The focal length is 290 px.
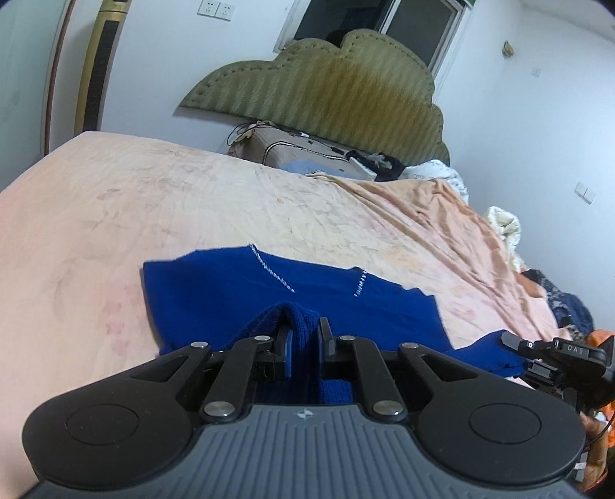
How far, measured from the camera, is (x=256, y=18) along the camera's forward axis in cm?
104.1

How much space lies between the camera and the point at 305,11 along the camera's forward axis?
1121 mm

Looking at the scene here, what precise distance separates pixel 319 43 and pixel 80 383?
63.19 inches

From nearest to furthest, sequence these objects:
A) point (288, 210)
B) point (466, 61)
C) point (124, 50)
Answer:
point (288, 210)
point (124, 50)
point (466, 61)

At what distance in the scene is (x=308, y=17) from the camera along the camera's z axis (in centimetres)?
115.1

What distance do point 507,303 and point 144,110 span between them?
1.642 m

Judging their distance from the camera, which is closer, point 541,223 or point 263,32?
point 263,32

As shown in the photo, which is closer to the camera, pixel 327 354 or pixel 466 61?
pixel 327 354

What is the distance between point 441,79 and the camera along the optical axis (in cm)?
159.2

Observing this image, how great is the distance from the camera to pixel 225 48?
1091 mm

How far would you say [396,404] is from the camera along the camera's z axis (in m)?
0.057

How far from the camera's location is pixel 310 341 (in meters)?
0.120

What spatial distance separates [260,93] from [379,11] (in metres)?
0.939

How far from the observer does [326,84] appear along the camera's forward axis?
4.489 ft

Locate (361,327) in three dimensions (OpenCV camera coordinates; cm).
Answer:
(7.8, 10.5, 37.0)

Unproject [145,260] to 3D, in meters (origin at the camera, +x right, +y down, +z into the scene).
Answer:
(-0.200, 0.013, 0.321)

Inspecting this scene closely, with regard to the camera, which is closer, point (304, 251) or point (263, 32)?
point (304, 251)

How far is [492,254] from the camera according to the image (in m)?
0.769

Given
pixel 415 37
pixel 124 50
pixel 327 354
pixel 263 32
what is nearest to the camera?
pixel 327 354

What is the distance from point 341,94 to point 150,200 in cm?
138.2

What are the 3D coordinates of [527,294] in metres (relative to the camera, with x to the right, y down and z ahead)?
(0.644, 0.127, 0.626)

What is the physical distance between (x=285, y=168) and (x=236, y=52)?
746mm

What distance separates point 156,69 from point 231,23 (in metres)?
0.423
